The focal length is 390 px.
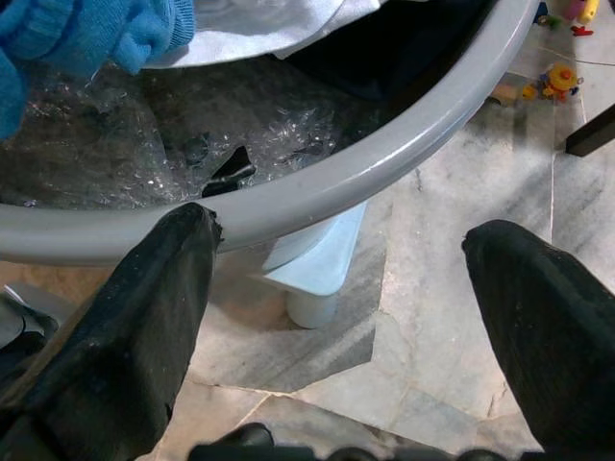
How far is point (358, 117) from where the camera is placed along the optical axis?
0.18 metres

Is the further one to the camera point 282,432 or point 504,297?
point 282,432

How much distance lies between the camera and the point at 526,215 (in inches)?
26.81

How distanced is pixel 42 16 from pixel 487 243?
4.56 inches

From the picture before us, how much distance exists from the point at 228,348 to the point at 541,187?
61.8cm

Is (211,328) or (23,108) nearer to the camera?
(23,108)

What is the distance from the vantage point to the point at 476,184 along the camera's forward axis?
69.0cm

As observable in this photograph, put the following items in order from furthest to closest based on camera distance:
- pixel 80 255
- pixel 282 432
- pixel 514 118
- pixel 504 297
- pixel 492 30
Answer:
pixel 514 118 → pixel 282 432 → pixel 492 30 → pixel 80 255 → pixel 504 297

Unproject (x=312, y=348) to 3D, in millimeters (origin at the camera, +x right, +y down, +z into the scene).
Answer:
(2, 191, 613)

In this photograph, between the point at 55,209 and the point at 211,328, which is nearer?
the point at 55,209

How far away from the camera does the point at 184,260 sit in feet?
0.25

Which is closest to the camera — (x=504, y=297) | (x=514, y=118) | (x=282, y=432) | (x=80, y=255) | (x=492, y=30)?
(x=504, y=297)

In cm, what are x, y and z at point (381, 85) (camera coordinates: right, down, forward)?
(3.2, -6.5, 17.4)

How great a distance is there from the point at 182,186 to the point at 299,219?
0.235 ft

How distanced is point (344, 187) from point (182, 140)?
3.35 inches

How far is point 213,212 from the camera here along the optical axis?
111 millimetres

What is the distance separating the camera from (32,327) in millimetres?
321

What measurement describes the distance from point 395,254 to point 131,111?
55.7 cm

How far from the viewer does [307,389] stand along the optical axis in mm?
598

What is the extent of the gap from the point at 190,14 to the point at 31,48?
0.142 feet

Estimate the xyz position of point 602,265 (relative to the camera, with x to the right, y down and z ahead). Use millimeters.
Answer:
(507, 64, 667)

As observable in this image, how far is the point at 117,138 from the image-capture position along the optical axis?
0.478 ft

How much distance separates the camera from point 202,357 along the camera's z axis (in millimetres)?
604
